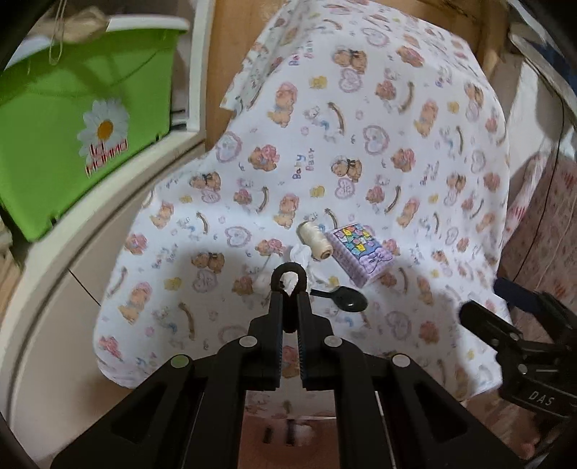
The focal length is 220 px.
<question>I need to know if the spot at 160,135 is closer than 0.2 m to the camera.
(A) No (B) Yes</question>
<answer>A</answer>
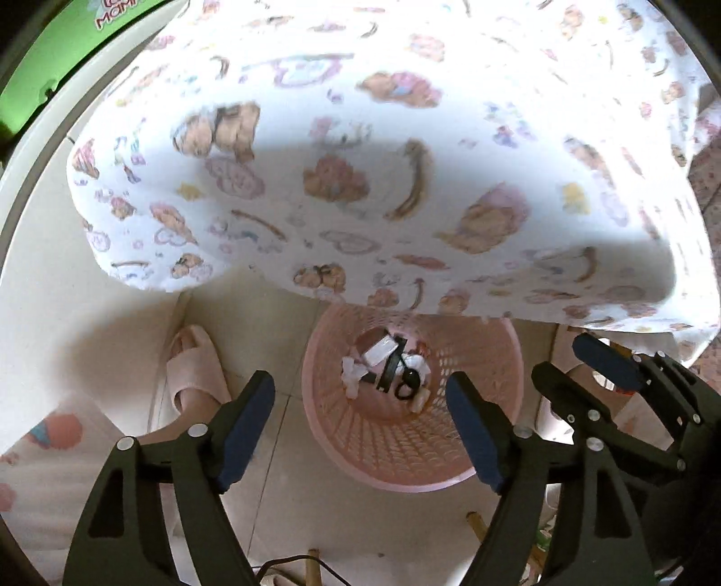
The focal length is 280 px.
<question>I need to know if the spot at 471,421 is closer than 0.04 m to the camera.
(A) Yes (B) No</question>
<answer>B</answer>
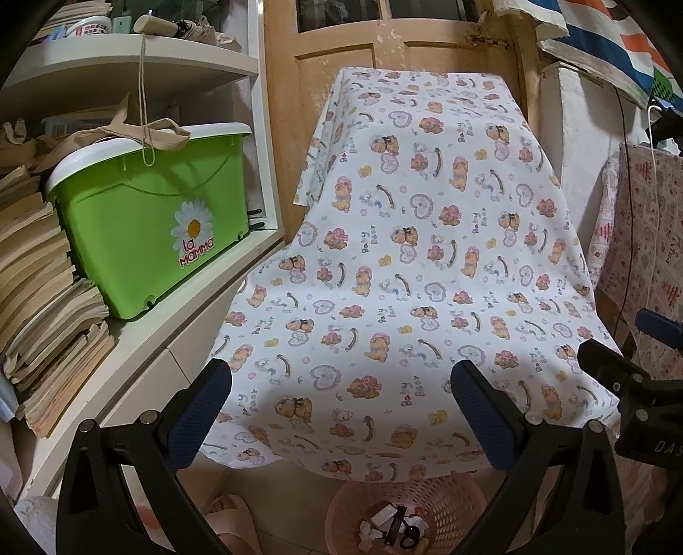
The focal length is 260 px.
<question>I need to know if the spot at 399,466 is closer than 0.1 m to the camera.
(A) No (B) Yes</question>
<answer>A</answer>
